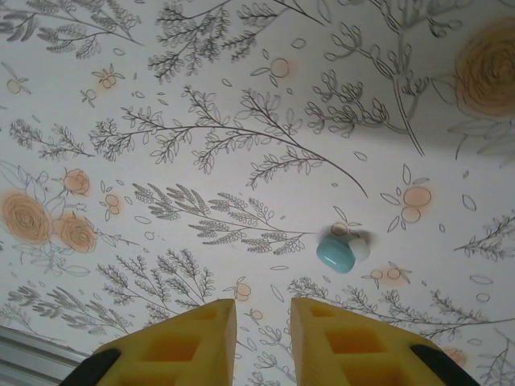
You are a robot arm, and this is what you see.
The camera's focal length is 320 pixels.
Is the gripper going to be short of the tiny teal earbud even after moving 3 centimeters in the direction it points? yes
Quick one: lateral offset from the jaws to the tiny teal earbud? 4.0 centimeters right
